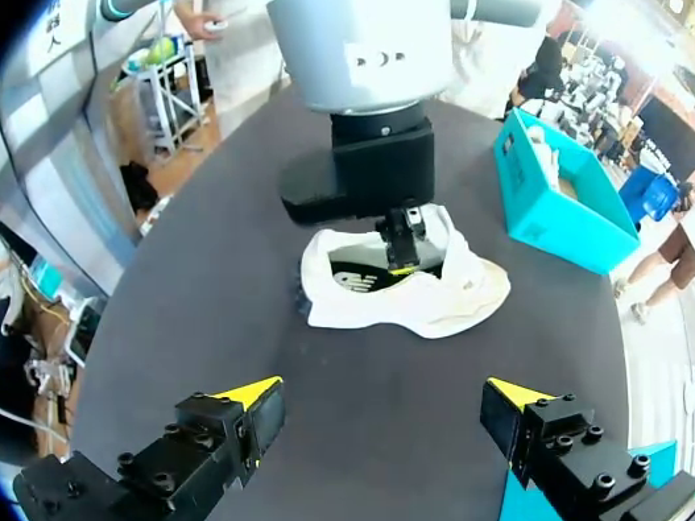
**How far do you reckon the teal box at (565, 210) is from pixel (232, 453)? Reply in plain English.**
In the real scene, the teal box at (565, 210) and pixel (232, 453) are separated by 21.0in, point to point.

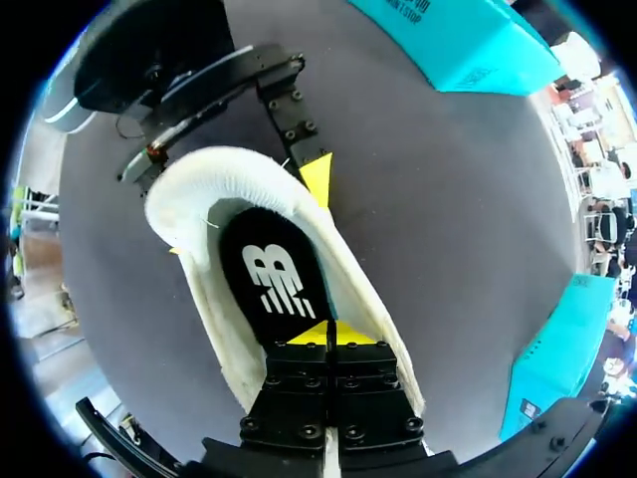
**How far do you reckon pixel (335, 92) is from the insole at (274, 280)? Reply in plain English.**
In the real scene, pixel (335, 92) and the insole at (274, 280) are separated by 6.9in, point to point.

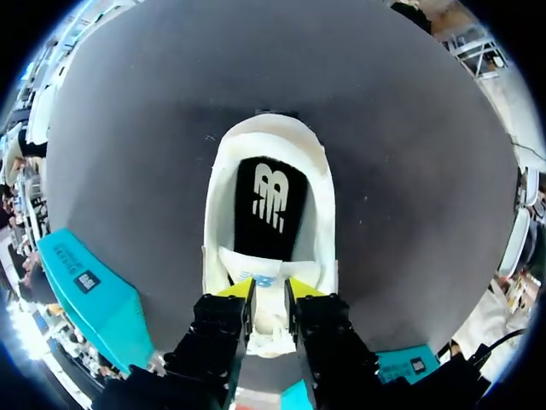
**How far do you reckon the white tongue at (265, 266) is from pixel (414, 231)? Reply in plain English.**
In the real scene, the white tongue at (265, 266) and pixel (414, 231) are separated by 8.5in, point to point.

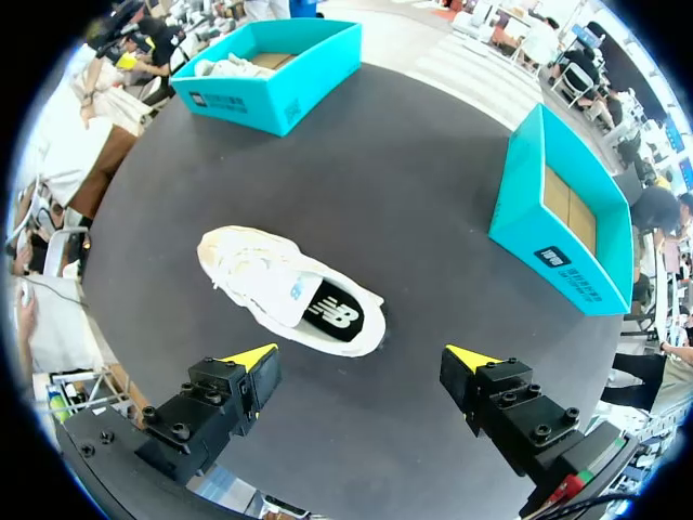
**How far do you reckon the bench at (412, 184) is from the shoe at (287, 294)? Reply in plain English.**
In the real scene, the bench at (412, 184) and the shoe at (287, 294) are separated by 10.4in, point to point.

